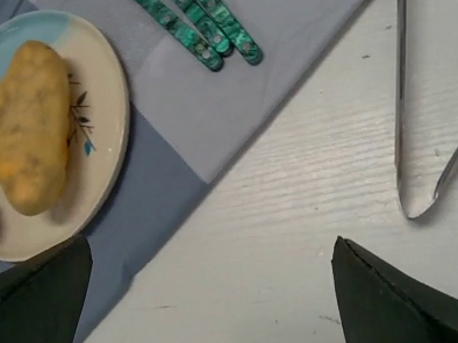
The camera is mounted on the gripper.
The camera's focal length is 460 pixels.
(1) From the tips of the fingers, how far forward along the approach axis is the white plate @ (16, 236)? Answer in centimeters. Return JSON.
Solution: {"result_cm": 12.2}
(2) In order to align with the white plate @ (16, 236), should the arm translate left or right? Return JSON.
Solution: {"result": "left"}
